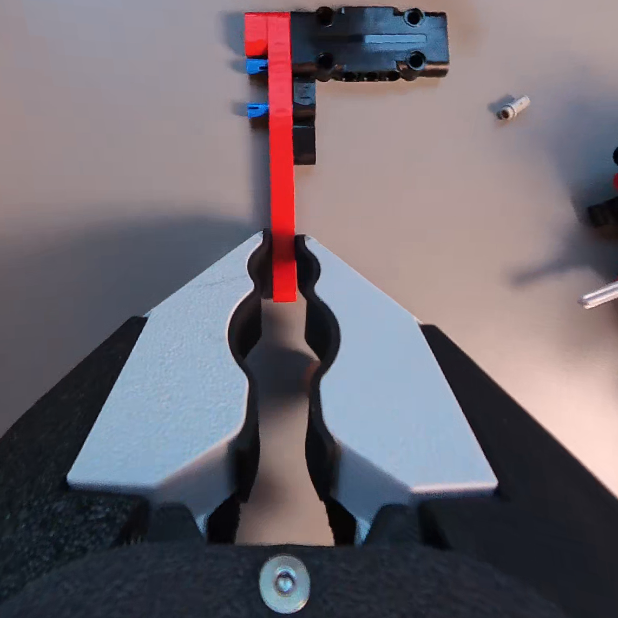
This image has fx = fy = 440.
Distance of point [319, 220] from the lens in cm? Around 15.5 centimetres.
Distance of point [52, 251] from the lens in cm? Around 14.6 centimetres.
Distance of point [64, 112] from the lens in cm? Around 14.6 centimetres.
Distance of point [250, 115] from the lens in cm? Around 14.7 centimetres.
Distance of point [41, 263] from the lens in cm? Around 14.6 centimetres.
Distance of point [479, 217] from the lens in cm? Around 16.1 centimetres.
